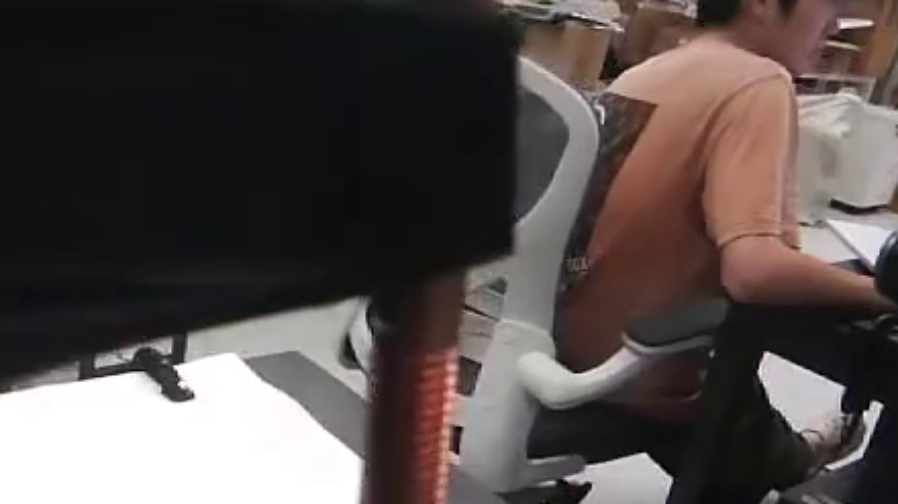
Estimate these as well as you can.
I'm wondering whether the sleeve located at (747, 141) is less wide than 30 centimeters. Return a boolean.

true

